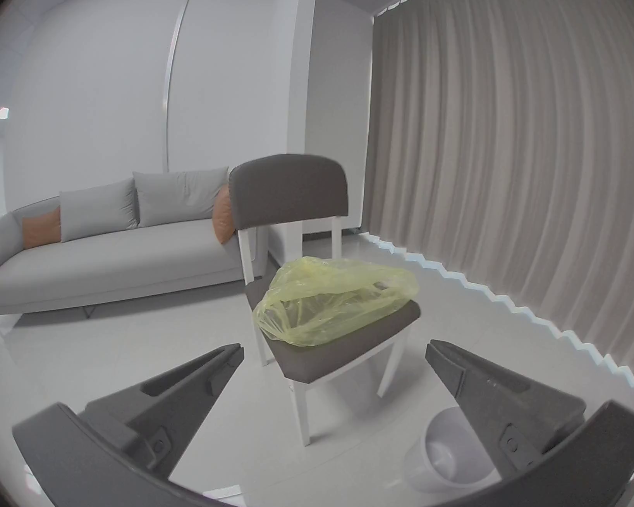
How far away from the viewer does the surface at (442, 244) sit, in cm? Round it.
Approximately 158 cm.
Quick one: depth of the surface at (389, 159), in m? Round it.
The camera is 1.89 m from the surface at (389, 159).
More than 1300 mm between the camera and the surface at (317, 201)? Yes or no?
no
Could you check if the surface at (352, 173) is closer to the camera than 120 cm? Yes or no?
no
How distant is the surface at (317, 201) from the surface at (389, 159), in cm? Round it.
About 169 cm.
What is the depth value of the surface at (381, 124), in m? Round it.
I'd say 1.86 m.
